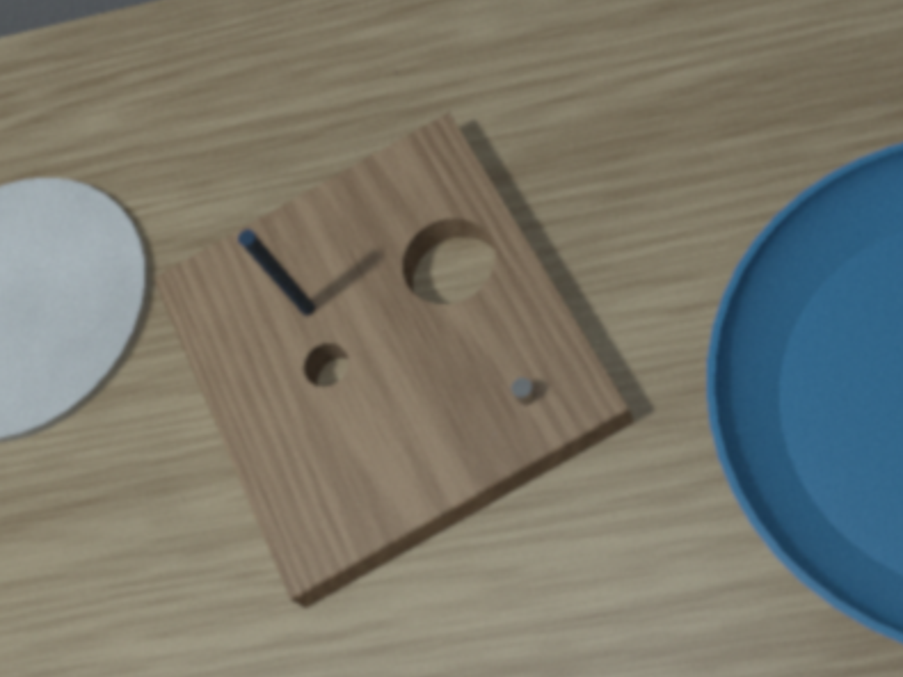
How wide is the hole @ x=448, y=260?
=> 2.7cm
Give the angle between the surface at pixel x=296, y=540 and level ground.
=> 0 deg
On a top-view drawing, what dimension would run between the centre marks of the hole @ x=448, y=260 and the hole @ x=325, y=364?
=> 4.5cm
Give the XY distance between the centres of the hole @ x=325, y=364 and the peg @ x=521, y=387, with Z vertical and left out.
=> 5.9cm
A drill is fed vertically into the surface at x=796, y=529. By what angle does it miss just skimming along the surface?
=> 55 deg
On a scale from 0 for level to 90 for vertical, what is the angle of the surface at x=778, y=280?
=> 35 deg
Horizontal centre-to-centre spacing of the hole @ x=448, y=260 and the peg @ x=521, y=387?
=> 4.8cm
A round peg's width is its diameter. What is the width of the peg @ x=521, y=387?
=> 0.5cm
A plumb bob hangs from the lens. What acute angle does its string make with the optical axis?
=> 28 deg
